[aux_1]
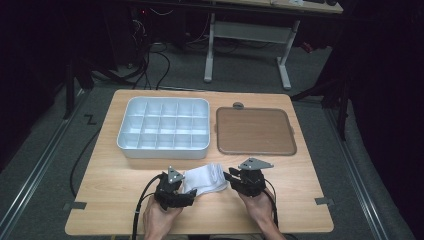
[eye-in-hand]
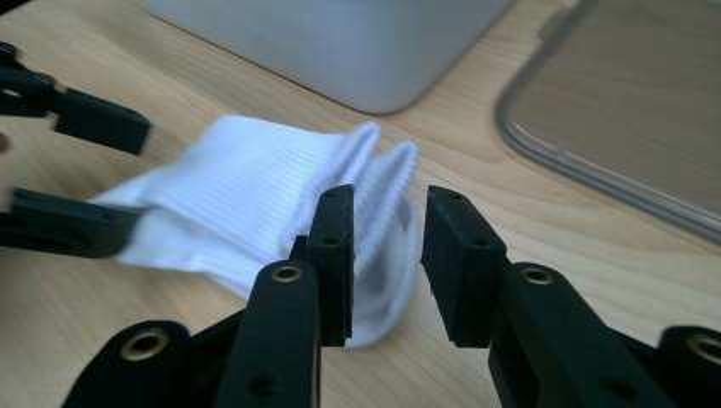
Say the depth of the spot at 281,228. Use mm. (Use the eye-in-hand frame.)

168

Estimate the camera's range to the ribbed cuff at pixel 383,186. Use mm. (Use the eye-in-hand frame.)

179

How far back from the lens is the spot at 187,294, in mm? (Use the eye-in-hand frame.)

174

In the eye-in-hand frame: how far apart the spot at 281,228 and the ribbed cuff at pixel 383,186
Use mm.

52

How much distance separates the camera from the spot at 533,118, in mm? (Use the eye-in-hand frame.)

209

